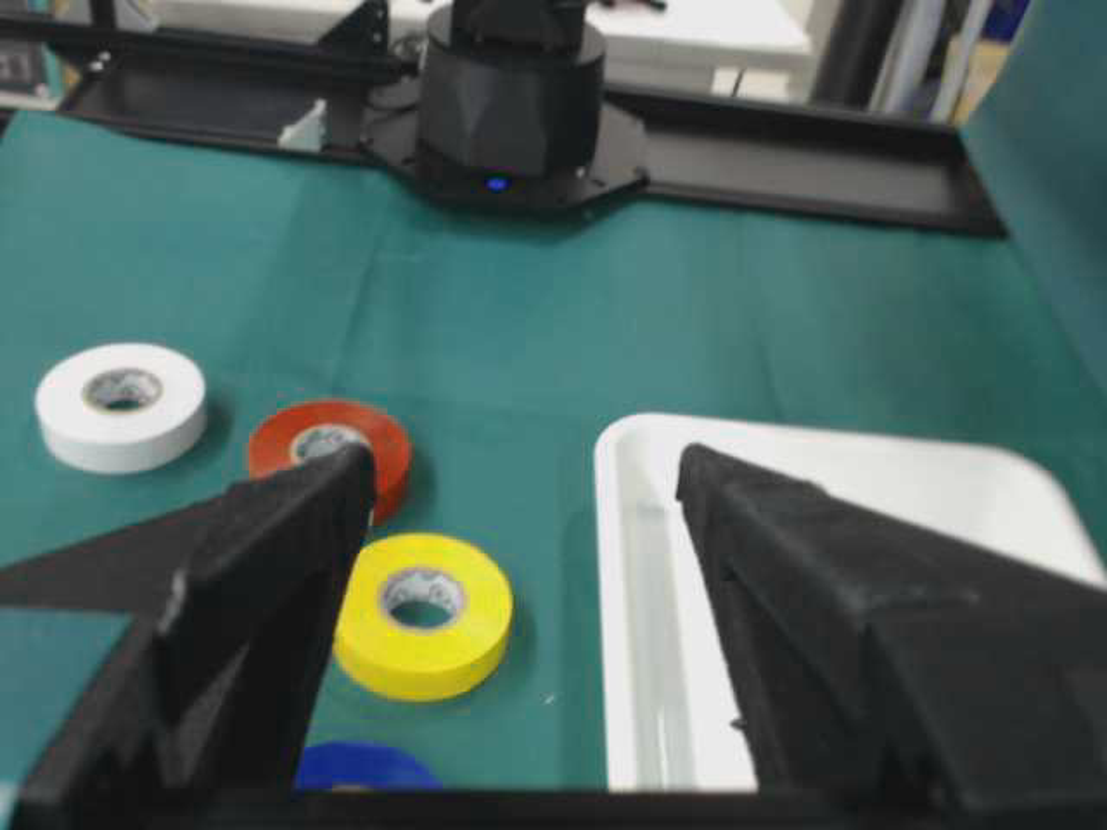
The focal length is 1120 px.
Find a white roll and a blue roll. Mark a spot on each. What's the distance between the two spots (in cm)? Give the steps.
White roll: at (121, 405), depth ≈ 54.7 cm
Blue roll: at (332, 765), depth ≈ 39.4 cm
Gap in the image plane ≈ 18.5 cm
Depth gap = 54.7 - 39.4 = 15.3 cm
Distance = sqrt(gap in the image plane^2 + depth gap^2) = sqrt(18.5^2 + 15.3^2) = 24.0 cm
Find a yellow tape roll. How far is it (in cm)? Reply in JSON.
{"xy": [402, 661], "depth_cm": 42.9}
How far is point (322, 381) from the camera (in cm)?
58.5
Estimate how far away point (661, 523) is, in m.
0.53
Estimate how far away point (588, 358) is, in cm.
63.0
